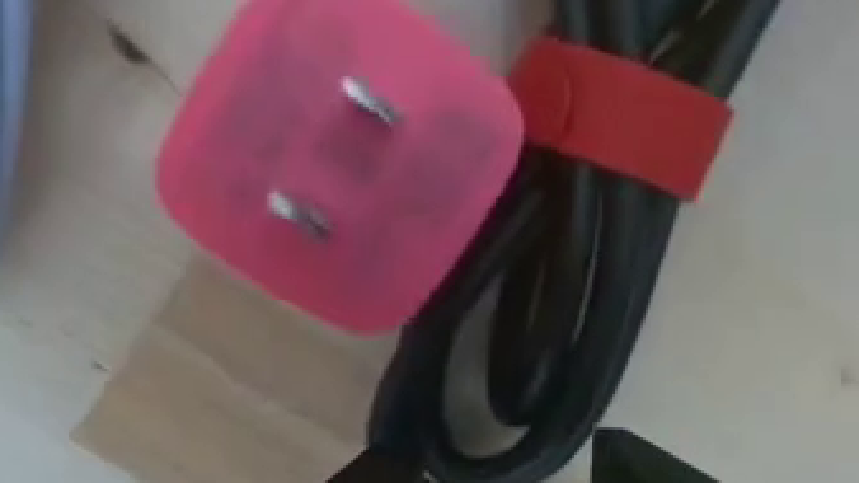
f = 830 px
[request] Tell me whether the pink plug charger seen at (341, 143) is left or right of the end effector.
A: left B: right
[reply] A
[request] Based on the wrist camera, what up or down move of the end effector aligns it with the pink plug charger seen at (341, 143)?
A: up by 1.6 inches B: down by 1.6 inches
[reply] A
